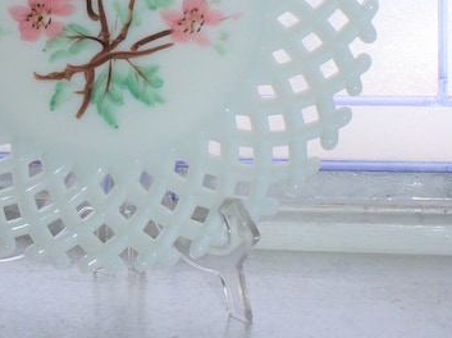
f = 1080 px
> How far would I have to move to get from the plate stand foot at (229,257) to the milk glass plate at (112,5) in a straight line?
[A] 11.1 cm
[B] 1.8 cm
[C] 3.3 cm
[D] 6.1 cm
A
